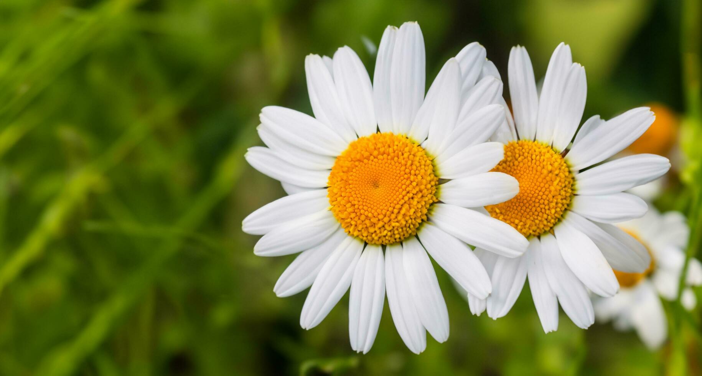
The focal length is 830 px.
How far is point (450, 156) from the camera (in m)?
0.115
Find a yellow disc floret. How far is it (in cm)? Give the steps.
Pixel: (382, 188)
Endpoints: (358, 236), (406, 137)
Apparent size = √((406 − 358)² + (236 − 137)²) = 110 px
Real size ≈ 1.6 cm
Depth = focal length × real size ÷ apparent size = 830 × 1.6 ÷ 110 = 12.1 cm
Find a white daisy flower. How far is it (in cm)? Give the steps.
Pixel: (385, 188)
Endpoints: (355, 348), (416, 25)
Apparent size = √((416 − 355)² + (348 − 25)²) = 329 px
Real size ≈ 4.7 cm
Depth = focal length × real size ÷ apparent size = 830 × 4.7 ÷ 329 = 11.9 cm
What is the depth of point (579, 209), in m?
0.115
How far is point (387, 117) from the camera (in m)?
0.120
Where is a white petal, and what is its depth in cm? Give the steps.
Pixel: (406, 77)
Endpoints: (402, 133), (411, 22)
Apparent size = √((411 − 402)² + (133 − 22)²) = 111 px
Real size ≈ 1.6 cm
Depth = focal length × real size ÷ apparent size = 830 × 1.6 ÷ 111 = 12.0 cm
